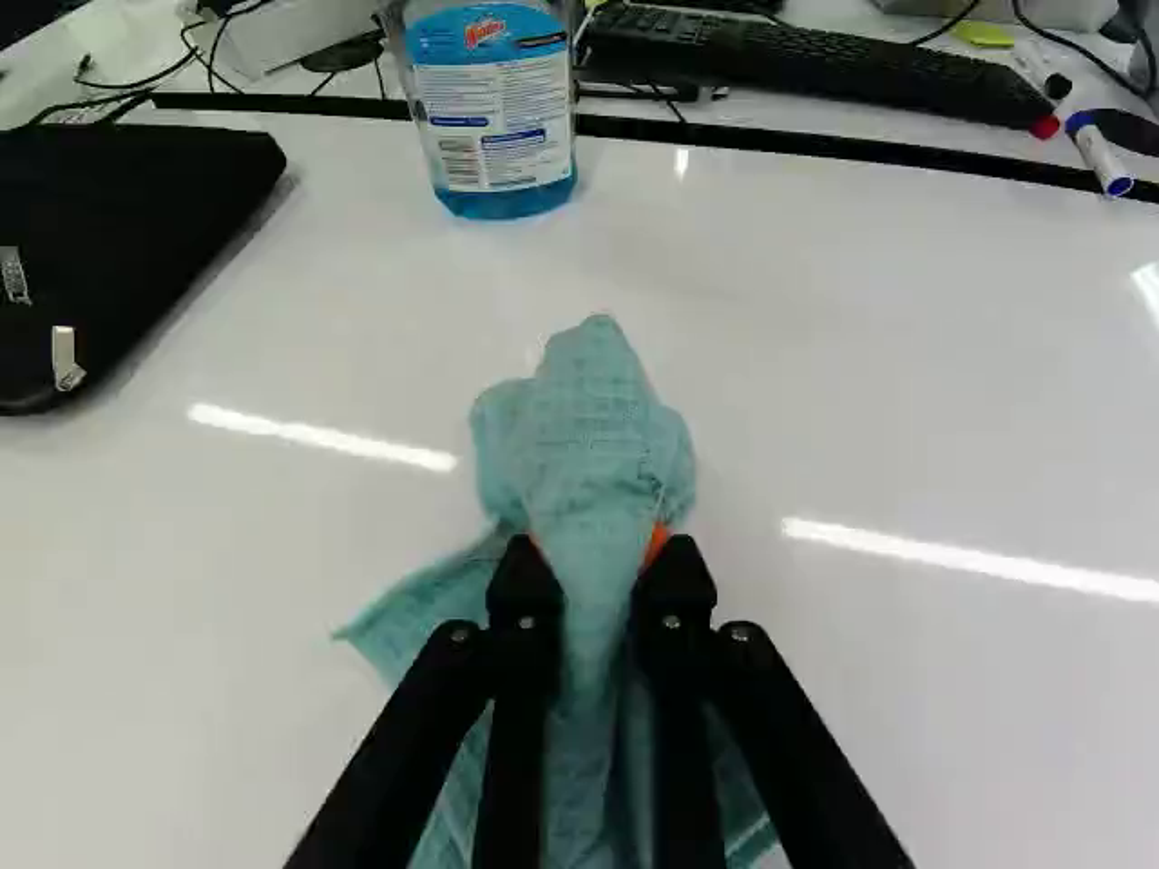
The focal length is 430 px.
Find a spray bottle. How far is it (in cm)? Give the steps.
Position in the image: (491, 113)
Opposite edges: (412, 111), (573, 104)
Size in pixels = sqrt((573 - 412)^2 + (111 - 104)^2) = 161 px
Physical size ≈ 10.4 cm
Distance = focal length * physical size / size in pixels = 430 * 10.4 / 161 = 27.8 cm
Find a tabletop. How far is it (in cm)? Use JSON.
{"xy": [870, 381], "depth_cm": 25.5}
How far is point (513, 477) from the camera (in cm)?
16.9
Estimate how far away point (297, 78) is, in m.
0.450
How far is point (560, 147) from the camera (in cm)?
30.3
